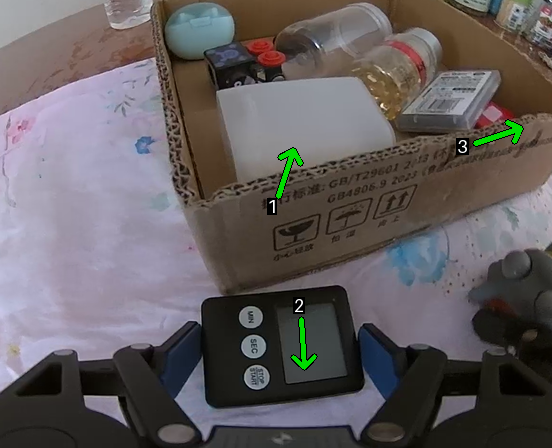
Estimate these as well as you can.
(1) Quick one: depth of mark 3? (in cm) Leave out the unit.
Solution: 13.9
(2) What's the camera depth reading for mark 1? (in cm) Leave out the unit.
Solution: 16.0
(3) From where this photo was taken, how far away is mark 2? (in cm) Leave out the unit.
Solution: 13.8
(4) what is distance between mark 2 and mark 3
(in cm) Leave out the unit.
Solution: 15.2
